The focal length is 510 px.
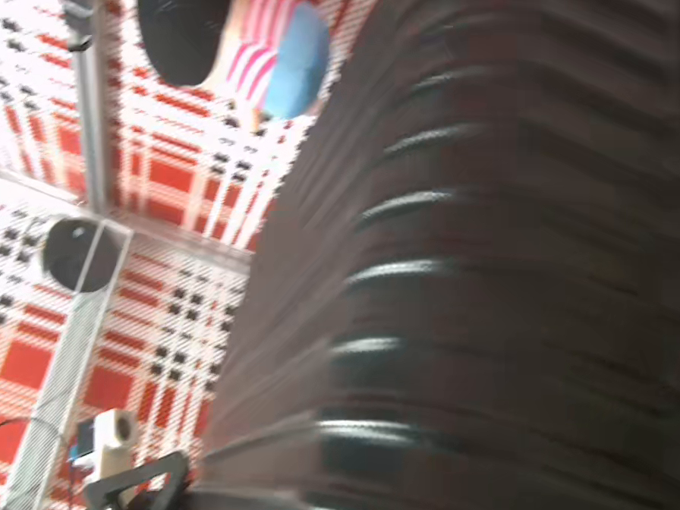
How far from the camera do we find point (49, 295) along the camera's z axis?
0.815m

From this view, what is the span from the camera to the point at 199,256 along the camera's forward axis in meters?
0.959

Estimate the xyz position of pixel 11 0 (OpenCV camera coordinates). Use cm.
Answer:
(-37.6, -27.1, 55.8)

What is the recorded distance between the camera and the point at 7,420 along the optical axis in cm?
72.1

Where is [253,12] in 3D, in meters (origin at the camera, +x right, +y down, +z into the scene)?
(-0.080, -0.195, 0.465)

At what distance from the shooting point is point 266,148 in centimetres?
69.5

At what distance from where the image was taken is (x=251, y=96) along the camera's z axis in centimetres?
48.7

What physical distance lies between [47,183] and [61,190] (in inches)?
1.10

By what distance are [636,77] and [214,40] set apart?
0.363 m

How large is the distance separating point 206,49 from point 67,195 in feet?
1.836

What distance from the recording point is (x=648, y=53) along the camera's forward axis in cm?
19.2

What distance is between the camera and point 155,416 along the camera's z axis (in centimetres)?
83.4

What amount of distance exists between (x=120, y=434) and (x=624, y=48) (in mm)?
426

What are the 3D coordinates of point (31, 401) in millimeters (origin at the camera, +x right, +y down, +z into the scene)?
(-508, 223, 749)

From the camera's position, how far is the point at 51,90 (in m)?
0.665

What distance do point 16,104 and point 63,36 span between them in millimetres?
183

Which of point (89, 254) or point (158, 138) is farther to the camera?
point (89, 254)

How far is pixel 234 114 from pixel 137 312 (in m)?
0.413

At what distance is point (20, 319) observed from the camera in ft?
2.565
